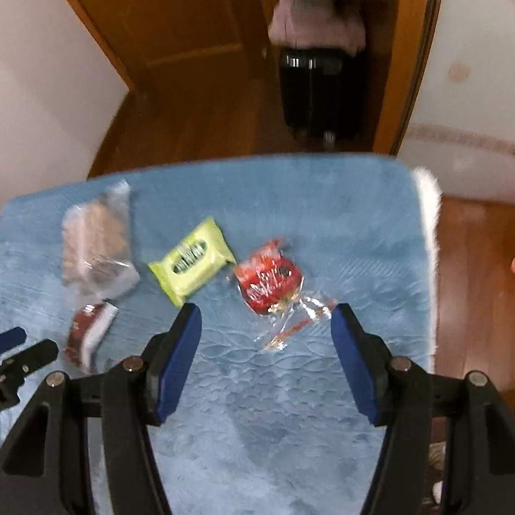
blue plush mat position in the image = (311, 205)
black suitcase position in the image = (320, 91)
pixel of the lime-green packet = (192, 264)
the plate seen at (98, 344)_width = not in this picture
